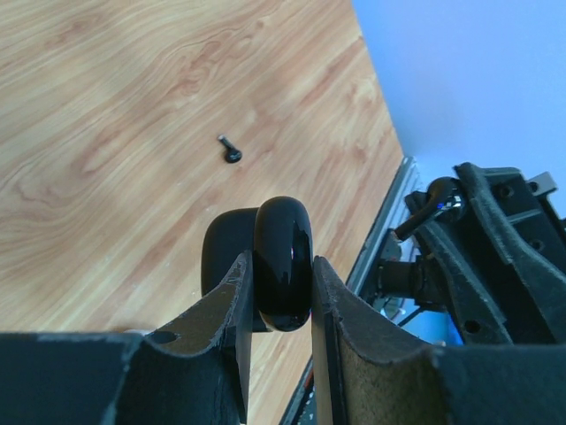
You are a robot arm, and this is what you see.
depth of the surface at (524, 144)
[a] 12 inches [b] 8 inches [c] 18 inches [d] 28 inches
[d]
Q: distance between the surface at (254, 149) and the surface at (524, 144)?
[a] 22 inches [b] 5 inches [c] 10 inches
[a]
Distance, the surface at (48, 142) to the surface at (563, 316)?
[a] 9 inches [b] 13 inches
[b]
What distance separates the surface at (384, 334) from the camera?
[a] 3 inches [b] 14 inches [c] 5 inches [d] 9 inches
[a]
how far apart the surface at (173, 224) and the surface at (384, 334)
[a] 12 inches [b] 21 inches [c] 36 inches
[a]
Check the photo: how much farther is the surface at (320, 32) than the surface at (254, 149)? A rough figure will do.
5 inches
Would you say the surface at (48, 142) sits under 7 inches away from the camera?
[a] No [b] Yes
[a]
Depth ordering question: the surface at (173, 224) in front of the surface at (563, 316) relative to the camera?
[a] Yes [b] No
[b]
